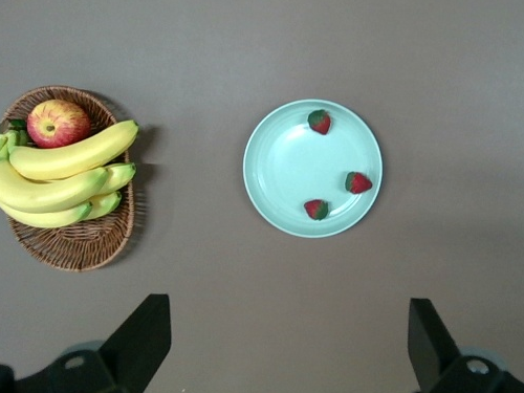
Edge to edge, the plate at (x=295, y=166) spans 20 cm.
The distance from the basket at (x=83, y=246) to the strawberry at (x=357, y=183) is 44 cm.
The camera is separated from the plate at (x=295, y=166) by 60 cm.
